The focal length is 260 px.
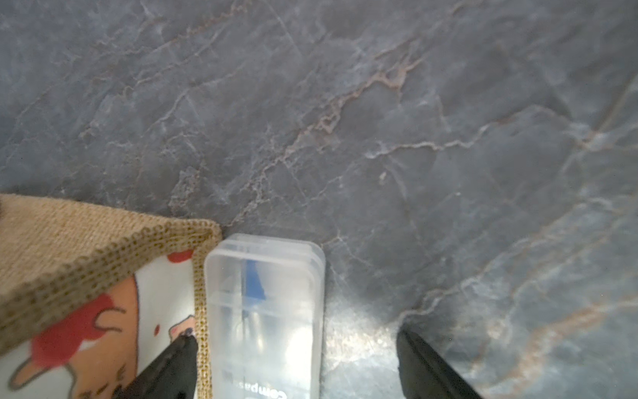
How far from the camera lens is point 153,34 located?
0.090m

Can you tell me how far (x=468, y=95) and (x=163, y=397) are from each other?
0.387ft

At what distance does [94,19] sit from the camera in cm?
9.2

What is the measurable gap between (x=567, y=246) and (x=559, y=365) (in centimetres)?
3.8

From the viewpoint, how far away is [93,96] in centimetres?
9.9

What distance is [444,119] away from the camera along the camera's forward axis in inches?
3.17

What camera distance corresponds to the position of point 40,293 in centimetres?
5.5

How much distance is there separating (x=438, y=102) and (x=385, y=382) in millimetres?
97

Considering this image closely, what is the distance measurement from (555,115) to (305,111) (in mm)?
70

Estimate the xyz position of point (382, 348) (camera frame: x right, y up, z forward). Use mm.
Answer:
(24, -53, 101)

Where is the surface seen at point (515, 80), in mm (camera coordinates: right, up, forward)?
(53, 30, 75)

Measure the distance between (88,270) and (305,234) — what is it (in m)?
0.066

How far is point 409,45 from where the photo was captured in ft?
0.255

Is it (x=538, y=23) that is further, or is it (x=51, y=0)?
(x=51, y=0)

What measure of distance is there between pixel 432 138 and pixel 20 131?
17.7 cm

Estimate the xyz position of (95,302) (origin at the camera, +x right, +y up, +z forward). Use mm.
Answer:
(-63, -27, 68)

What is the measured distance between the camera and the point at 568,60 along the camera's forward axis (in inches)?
2.87

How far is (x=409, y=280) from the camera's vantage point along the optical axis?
3.67 inches

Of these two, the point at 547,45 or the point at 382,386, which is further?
the point at 382,386

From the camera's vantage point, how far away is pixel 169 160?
99mm

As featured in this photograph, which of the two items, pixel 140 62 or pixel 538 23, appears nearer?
pixel 538 23
